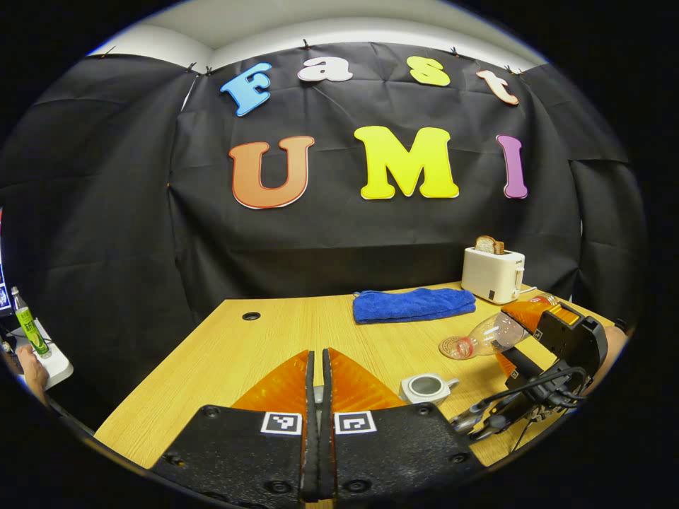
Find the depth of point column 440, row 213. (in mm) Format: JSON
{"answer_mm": 673}
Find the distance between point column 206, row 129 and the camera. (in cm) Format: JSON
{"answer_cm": 63.0}
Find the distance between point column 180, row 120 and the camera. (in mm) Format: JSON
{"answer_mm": 597}
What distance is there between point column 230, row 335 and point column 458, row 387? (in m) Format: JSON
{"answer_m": 0.473}
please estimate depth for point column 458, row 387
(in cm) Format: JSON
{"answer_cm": 25.6}
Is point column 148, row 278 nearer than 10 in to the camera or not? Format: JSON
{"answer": false}
